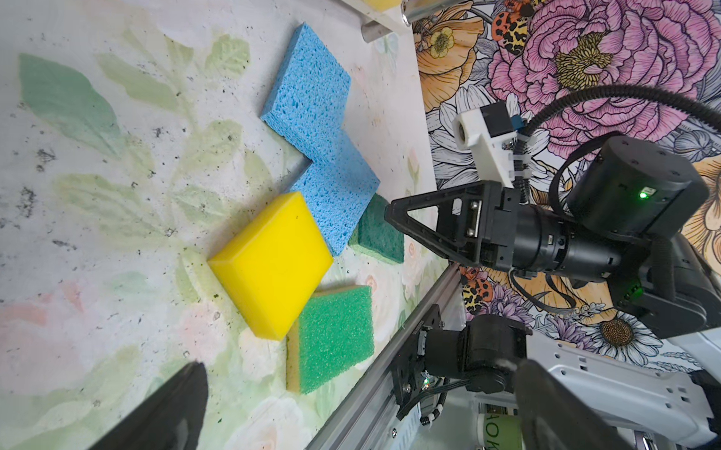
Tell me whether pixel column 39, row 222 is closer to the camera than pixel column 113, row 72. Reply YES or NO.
YES

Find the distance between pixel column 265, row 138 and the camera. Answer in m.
roughly 0.267m

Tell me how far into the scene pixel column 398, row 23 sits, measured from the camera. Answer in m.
roughly 0.392m

